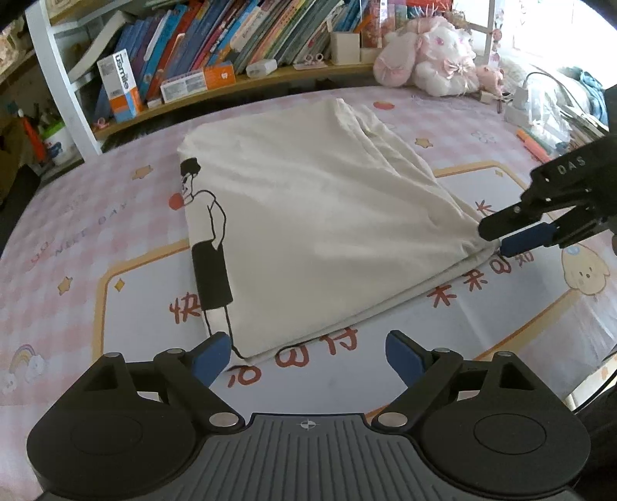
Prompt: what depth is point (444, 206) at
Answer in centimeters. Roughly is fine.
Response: 23 centimetres

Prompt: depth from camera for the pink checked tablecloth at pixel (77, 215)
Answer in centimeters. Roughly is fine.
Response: 32 centimetres

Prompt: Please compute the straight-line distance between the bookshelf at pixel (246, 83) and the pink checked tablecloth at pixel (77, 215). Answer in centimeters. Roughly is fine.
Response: 38 centimetres

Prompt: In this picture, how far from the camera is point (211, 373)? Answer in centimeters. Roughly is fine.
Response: 10 centimetres

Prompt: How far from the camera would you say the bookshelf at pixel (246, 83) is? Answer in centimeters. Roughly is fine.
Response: 46 centimetres

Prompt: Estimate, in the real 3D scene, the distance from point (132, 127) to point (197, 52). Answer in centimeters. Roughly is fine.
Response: 21 centimetres

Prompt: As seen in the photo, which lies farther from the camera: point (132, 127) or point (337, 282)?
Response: point (132, 127)

